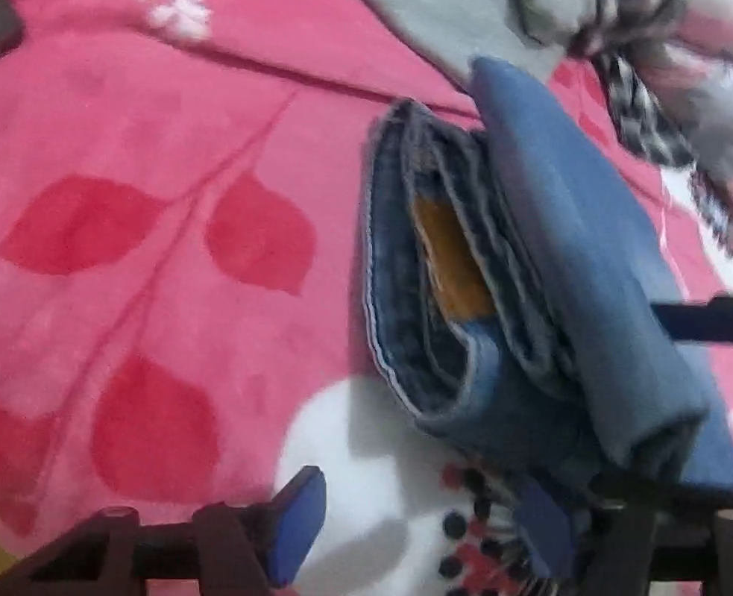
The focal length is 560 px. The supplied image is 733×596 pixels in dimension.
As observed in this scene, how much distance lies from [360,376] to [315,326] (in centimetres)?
2.6

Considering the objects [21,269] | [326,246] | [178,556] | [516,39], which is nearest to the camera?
[178,556]

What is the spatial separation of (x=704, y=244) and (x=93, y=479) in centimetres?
59.2

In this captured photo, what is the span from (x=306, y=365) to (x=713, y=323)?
0.470 feet

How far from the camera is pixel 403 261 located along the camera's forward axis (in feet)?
0.761

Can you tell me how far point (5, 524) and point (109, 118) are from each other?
15.2 cm

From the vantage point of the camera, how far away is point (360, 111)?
0.283 meters

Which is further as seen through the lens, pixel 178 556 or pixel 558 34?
pixel 558 34

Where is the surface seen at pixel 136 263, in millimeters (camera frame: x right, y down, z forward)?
(-81, -13, 185)

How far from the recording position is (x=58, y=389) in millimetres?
160

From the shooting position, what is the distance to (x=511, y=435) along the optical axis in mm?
187

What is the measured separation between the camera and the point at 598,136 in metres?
0.470

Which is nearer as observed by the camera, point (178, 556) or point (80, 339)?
point (178, 556)

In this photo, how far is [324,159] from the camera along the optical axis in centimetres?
25.3

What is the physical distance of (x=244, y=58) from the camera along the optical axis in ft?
0.818

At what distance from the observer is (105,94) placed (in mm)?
199

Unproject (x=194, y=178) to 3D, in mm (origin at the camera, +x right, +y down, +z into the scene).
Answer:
(-68, -48, 210)

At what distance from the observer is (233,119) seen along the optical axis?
9.11 inches

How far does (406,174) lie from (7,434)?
0.192 meters

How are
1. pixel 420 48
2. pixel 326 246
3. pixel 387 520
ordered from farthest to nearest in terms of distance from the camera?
pixel 420 48, pixel 326 246, pixel 387 520

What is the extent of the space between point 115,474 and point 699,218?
24.35 inches

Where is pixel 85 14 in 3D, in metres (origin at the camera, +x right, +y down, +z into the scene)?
(-0.127, -0.128, 0.204)

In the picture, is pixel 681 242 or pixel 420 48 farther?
pixel 681 242
